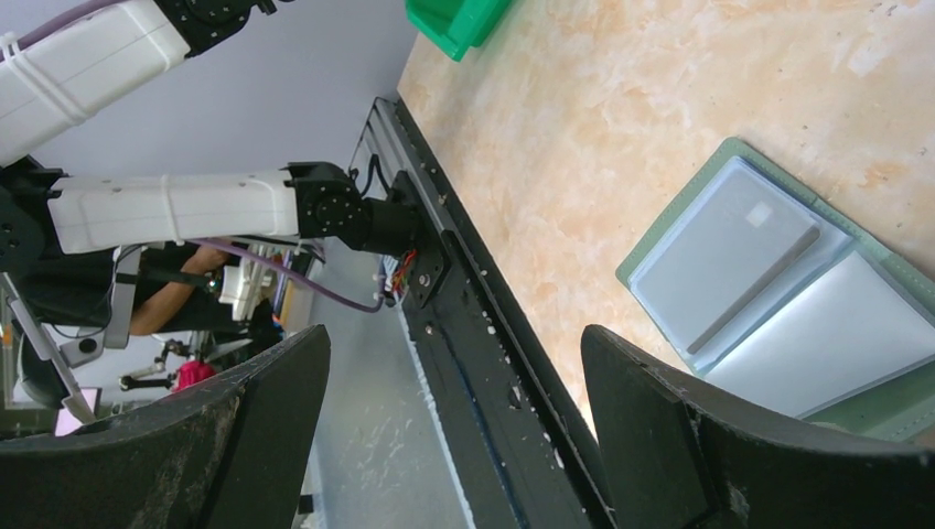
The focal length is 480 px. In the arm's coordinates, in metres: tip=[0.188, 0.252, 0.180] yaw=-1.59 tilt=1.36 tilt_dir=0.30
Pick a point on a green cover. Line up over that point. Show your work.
Green cover: at (891, 412)
Spot straight below the gripper: (726, 367)
Error right in the picture ≈ 0.058 m
Error up in the picture ≈ -0.023 m
Picture right, in the arm's axes = (cos(yaw), sin(yaw)) = (cos(-1.59), sin(-1.59)) = (-0.019, -1.000)
Picture up, in the arm's axes = (-sin(yaw), cos(yaw)) = (1.000, -0.019)
Move = error right · picture right + error up · picture up = 0.058 · (-0.019, -1.000) + (-0.023) · (1.000, -0.019) = (-0.024, -0.058) m
Goal = tip + move = (0.188, 0.252) + (-0.024, -0.058) = (0.164, 0.194) m
Length of the move = √((-0.024)² + (-0.058)²) = 0.063 m
Lined up to begin with (within 0.02 m)? 0.063 ≥ 0.02, so no
